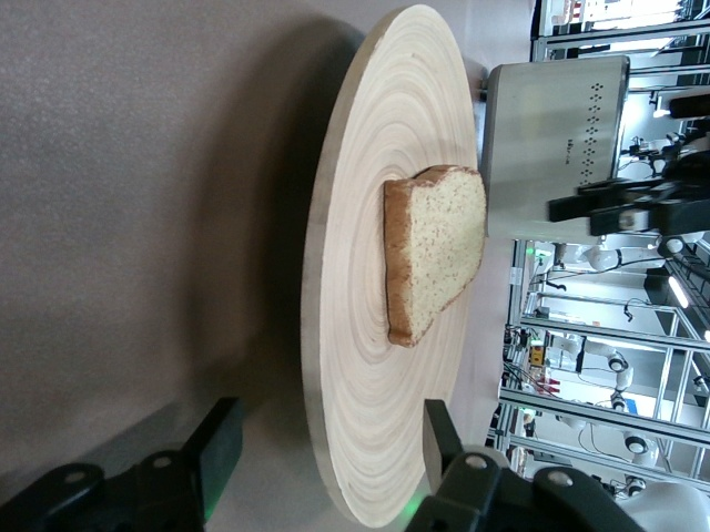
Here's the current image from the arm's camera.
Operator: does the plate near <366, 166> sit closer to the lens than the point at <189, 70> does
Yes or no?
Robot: No
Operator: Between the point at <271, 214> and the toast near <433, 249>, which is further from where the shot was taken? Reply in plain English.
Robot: Looking at the toast near <433, 249> and the point at <271, 214>, the one further back is the toast near <433, 249>.
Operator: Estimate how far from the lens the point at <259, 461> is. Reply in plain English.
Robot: Measured from the camera, the point at <259, 461> is 201mm away.
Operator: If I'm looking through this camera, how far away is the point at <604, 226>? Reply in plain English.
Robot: The point at <604, 226> is at a depth of 380mm.
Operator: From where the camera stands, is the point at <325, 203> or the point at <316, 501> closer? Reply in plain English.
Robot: Measured from the camera, the closer of the point at <325, 203> and the point at <316, 501> is the point at <325, 203>.
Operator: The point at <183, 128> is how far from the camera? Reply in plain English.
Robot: The camera is separated from the point at <183, 128> by 142mm.
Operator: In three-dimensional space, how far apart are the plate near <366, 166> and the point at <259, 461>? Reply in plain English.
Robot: Straight-line distance, the plate near <366, 166> to the point at <259, 461>: 158mm.
